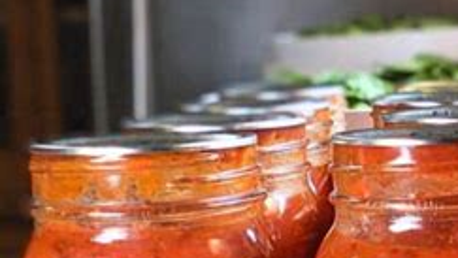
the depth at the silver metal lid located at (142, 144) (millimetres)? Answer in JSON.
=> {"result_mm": 691}
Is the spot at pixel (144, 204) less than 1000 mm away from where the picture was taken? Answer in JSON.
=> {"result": true}
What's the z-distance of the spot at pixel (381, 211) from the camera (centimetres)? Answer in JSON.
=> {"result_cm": 68.2}
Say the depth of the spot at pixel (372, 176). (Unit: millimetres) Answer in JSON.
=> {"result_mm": 679}
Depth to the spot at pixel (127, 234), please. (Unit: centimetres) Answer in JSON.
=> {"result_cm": 68.4}
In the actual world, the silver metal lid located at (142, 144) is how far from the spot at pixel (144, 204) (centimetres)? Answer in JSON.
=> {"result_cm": 2.1}
